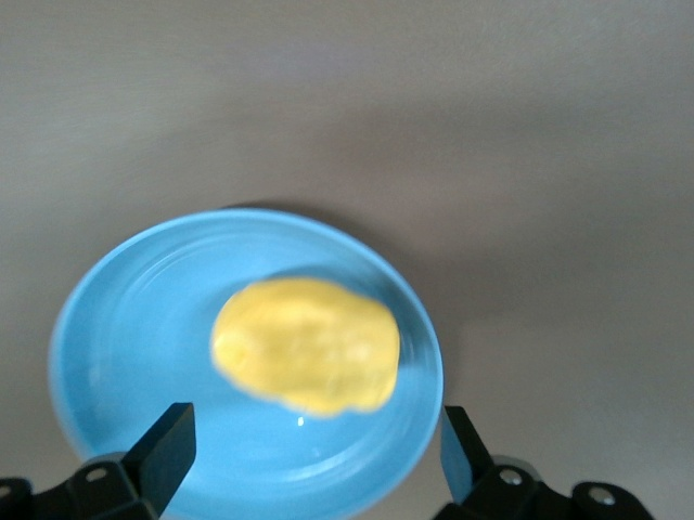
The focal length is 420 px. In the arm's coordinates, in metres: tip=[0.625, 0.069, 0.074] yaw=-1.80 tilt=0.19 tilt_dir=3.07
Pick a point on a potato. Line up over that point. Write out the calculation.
Potato: at (306, 345)
Going straight down, the gripper lands at: (323, 380)
Gap right in the picture ≈ -0.007 m
Gap up in the picture ≈ 0.017 m
Picture right, in the arm's axes = (cos(yaw), sin(yaw)) = (cos(-1.80), sin(-1.80)) = (-0.227, -0.974)
Picture up, in the arm's axes = (-sin(yaw), cos(yaw)) = (0.974, -0.227)
Move = gap right × picture right + gap up × picture up = -0.007 × (-0.227, -0.974) + 0.017 × (0.974, -0.227) = (0.018, 0.003) m
Target = tip + move = (0.625, 0.069) + (0.018, 0.003) = (0.643, 0.072) m
Length of the move = √(0.018² + 0.003²) = 0.018 m
Already lined up (within 0.02 m)? 0.018 < 0.02, so yes
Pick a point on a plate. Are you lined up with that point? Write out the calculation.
Plate: at (118, 336)
Going straight down, the gripper lands at: (323, 380)
Gap right in the picture ≈ -0.109 m
Gap up in the picture ≈ 0.004 m
Picture right, in the arm's axes = (cos(yaw), sin(yaw)) = (cos(-1.80), sin(-1.80)) = (-0.227, -0.974)
Picture up, in the arm's axes = (-sin(yaw), cos(yaw)) = (0.974, -0.227)
Move = gap right × picture right + gap up × picture up = -0.109 × (-0.227, -0.974) + 0.004 × (0.974, -0.227) = (0.029, 0.105) m
Target = tip + move = (0.625, 0.069) + (0.029, 0.105) = (0.654, 0.174) m
Length of the move = √(0.029² + 0.105²) = 0.109 m
Lined up (within 0.02 m)? 0.109 ≥ 0.02, so no
